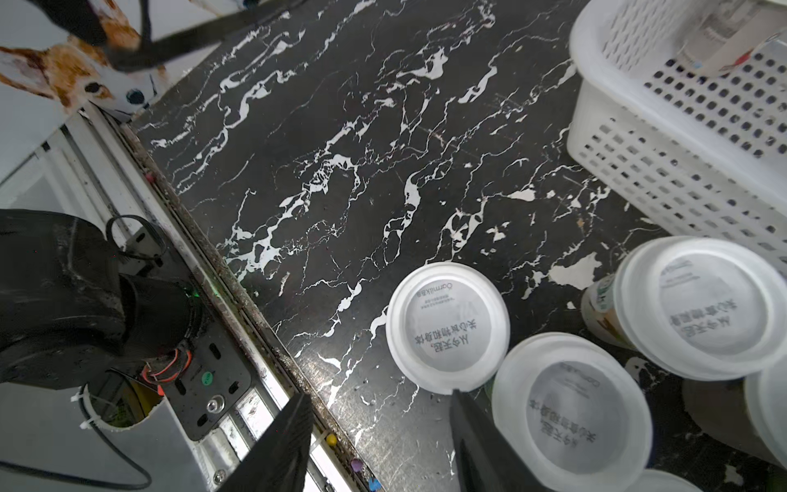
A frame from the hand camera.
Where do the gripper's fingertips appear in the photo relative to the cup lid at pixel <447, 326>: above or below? The gripper's fingertips appear below the cup lid at pixel <447, 326> in the photo.
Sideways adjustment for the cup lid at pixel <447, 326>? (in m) Maybe 0.04 metres right.
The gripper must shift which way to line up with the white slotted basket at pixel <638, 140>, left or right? Easy: right.
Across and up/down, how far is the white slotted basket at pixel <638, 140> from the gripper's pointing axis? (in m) Move the gripper 0.16 metres right and 0.07 metres up.
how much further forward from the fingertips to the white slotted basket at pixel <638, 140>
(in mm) 123 millimetres along the approach axis.
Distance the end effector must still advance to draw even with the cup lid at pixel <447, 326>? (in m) 0.07 metres forward.
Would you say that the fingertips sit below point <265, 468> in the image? No.
